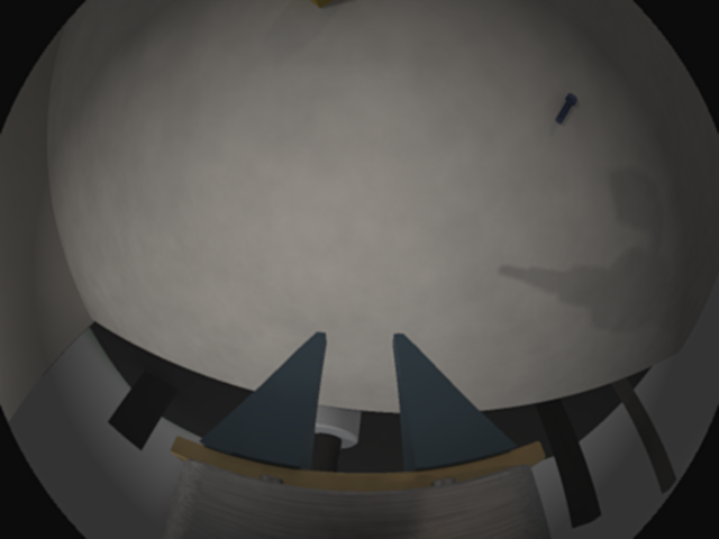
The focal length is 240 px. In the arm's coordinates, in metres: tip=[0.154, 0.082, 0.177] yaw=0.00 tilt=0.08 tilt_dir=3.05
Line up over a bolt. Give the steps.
Bolt: at (566, 107)
Where the gripper would land: (371, 246)
Offset right in the image ≈ 0.140 m
Offset up in the image ≈ 0.124 m
Image right, in the arm's axes = (cos(yaw), sin(yaw)) = (cos(0.00), sin(0.00)) = (1.000, 0.000)
Image up, in the arm's axes = (-sin(yaw), cos(yaw)) = (0.000, 1.000)
Move = offset right × image right + offset up × image up = 0.140 × (1.000, 0.000) + 0.124 × (0.000, 1.000) = (0.140, 0.124) m
New position = tip + move = (0.154, 0.082) + (0.140, 0.124) = (0.294, 0.206) m
Distance to move = √(0.140² + 0.124²) = 0.187 m
Lined up already (within 0.02 m)? 0.187 ≥ 0.02, so no
